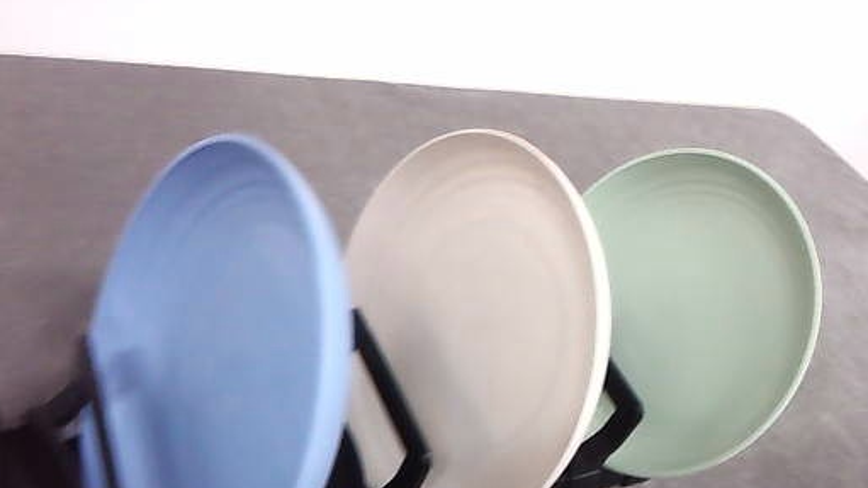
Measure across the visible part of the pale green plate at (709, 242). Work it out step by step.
Actual span ≈ 18.7 cm
Edge pixels: (695, 150), (722, 460)
Span in the image = sqrt((722 - 695)^2 + (460 - 150)^2) = 311 px
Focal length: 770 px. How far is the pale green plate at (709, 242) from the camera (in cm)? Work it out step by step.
Depth = focal length * actual span / span in the image = 770 * 18.7 / 311 = 46.3 cm
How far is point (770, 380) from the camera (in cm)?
43.0
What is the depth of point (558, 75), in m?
0.866
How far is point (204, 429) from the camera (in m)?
0.359
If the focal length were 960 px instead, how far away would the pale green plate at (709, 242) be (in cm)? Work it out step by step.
Depth = focal length * actual span / span in the image = 960 * 18.7 / 311 = 57.7 cm
